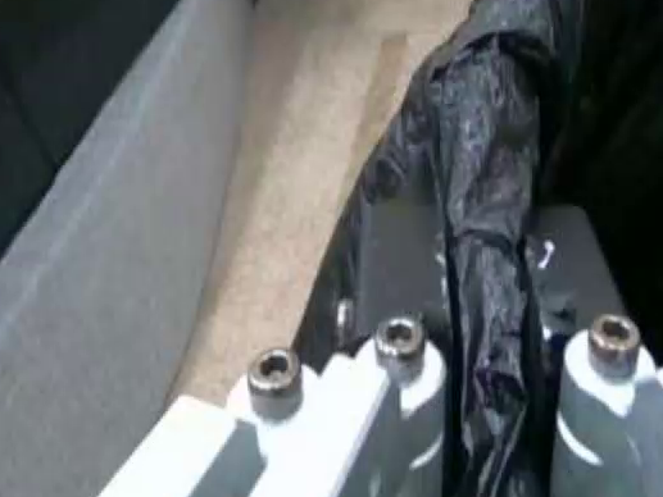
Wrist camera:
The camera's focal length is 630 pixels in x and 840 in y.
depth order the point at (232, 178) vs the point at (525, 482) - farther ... The point at (232, 178)
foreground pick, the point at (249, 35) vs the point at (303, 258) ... The point at (303, 258)
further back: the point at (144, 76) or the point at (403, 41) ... The point at (403, 41)
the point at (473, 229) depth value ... 11.3 centimeters
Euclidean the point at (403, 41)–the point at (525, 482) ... 86.7 centimeters
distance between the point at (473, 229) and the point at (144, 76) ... 61.1 centimeters
